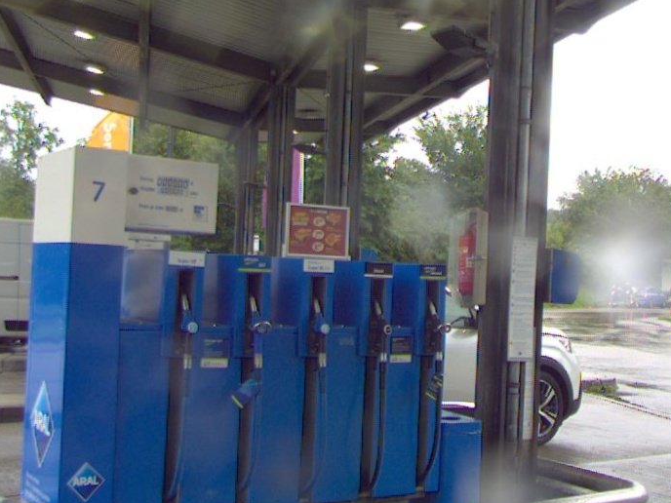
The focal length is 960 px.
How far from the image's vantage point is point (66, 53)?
68.2 ft

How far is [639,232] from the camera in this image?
2975 inches

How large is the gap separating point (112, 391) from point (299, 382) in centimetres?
111

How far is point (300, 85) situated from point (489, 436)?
15.1m

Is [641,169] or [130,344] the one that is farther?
[641,169]

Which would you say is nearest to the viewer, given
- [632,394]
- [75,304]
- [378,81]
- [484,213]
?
[75,304]

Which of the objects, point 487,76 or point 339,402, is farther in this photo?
point 487,76

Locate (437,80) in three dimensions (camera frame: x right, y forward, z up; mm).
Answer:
(2097, 19910, 3385)

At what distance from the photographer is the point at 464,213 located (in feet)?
21.4

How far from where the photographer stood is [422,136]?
63270mm

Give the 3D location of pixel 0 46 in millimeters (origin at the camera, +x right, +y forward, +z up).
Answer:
(-7162, 20775, 4218)

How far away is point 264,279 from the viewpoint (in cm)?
553

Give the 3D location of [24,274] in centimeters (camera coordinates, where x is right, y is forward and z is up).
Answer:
(-147, 456, -11)

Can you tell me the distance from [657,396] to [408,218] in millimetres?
47292

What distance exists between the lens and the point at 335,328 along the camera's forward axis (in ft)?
17.7

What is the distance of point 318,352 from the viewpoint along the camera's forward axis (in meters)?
5.36

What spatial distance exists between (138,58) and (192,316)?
44.8 feet

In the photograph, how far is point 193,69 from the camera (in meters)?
19.8

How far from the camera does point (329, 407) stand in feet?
17.7

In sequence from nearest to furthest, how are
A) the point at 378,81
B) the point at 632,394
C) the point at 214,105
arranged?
the point at 632,394, the point at 378,81, the point at 214,105

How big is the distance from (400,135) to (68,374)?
173 ft

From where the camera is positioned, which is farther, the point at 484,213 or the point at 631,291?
the point at 631,291

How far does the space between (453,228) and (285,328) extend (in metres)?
1.73
